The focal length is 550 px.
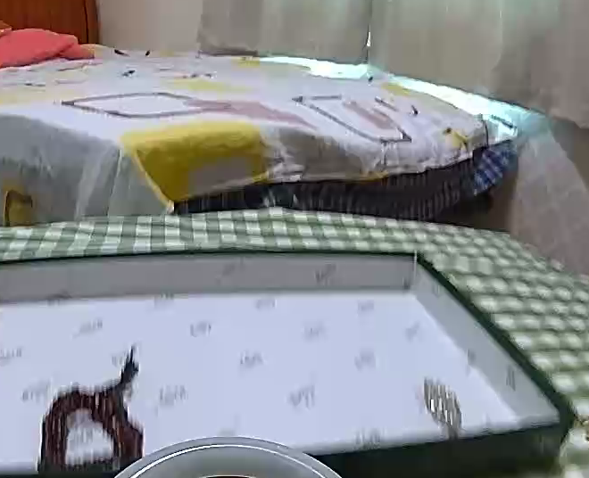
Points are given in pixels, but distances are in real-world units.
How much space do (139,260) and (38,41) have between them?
208.4 cm

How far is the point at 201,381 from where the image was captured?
30.2cm

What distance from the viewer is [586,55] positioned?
143.9cm

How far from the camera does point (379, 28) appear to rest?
1848 millimetres

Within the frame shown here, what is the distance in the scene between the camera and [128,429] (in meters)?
0.251

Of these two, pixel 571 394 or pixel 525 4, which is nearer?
pixel 571 394

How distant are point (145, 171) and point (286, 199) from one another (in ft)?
0.842

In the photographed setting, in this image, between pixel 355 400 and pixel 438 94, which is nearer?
pixel 355 400

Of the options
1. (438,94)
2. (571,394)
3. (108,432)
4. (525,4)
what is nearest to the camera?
(108,432)

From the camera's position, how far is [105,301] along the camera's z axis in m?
0.373

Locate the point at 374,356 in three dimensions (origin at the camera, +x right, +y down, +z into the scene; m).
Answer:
(0.053, 0.075, 0.351)

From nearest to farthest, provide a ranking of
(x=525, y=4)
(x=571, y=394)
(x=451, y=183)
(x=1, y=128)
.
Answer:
(x=571, y=394) < (x=1, y=128) < (x=451, y=183) < (x=525, y=4)

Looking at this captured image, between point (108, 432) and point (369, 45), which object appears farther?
point (369, 45)

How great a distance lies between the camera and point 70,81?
3.882 feet

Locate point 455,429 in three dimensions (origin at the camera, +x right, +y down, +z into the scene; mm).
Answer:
(93, 103, 288)

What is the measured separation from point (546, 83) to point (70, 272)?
1614 mm

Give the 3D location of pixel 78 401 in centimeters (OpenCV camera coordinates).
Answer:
(-11.1, 8.1, 25.8)

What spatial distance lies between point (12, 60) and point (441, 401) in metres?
2.115

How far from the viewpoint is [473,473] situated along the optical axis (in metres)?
0.252

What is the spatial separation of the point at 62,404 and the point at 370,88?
1474 millimetres

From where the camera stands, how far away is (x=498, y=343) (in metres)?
0.336

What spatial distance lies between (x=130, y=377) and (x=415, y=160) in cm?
97.0

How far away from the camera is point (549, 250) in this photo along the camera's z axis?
67.71 inches
